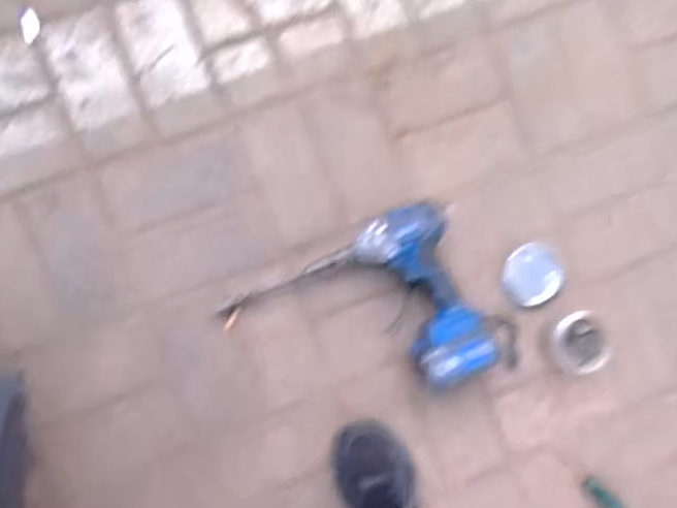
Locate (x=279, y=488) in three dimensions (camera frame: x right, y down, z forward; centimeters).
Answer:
(-8.2, 32.4, 91.7)

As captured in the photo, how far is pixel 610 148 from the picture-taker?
3.292 feet

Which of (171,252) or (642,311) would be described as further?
(642,311)

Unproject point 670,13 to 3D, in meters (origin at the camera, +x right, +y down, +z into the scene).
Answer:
(0.501, -0.363, 1.004)

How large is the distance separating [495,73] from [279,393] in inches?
21.65

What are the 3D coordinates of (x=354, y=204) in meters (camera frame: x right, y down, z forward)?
(0.022, -0.069, 0.933)

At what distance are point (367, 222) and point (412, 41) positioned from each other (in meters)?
0.262

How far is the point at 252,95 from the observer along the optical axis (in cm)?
90.5

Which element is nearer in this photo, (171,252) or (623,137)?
(171,252)

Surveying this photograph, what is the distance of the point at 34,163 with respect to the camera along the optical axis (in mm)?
848

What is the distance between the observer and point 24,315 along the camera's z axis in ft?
2.778

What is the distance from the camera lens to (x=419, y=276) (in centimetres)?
90.0

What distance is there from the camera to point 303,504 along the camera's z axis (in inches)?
36.33

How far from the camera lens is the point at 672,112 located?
102.0 cm

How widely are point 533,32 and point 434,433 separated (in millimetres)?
596

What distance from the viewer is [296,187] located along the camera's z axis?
92.8cm

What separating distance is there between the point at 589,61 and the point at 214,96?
0.554 meters

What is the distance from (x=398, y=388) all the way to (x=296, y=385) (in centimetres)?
14.6

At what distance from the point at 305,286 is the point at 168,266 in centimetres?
18.7

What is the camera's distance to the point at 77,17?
876 millimetres

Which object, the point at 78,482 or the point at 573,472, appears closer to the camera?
the point at 78,482
